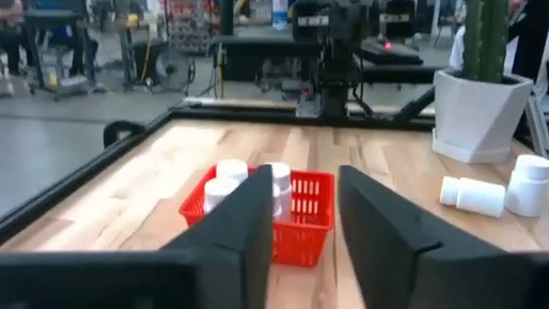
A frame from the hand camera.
What distance separates the red slotted plastic basket located at column 299, row 234 from the bottle located at column 475, row 196?
around 243 mm
Jaw opening for the bottle located at column 475, row 196?
around 40 mm
Camera-to-red slotted plastic basket range?
around 328 mm
